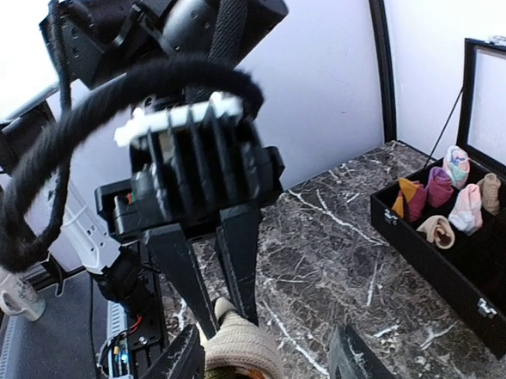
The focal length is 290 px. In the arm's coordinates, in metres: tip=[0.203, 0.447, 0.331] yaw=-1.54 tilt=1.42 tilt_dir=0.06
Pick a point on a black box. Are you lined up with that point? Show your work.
Black box: pixel (491, 277)
Going straight down, the gripper lands at: (279, 360)
Error right in the picture ≈ 0.286 m
Error up in the picture ≈ 0.161 m
Picture right, in the arm's axes = (cos(yaw), sin(yaw)) = (cos(-1.54), sin(-1.54)) = (0.031, -1.000)
Picture up, in the arm's axes = (-sin(yaw), cos(yaw)) = (1.000, 0.031)
Move = error right * picture right + error up * picture up = 0.286 * (0.031, -1.000) + 0.161 * (1.000, 0.031) = (0.170, -0.281) m
New position = tip + move = (0.203, 0.447) + (0.170, -0.281) = (0.373, 0.166) m
Distance to move = sqrt(0.170^2 + (-0.281)^2) = 0.328 m
Lined up (within 0.02 m)? 0.328 >= 0.02, so no
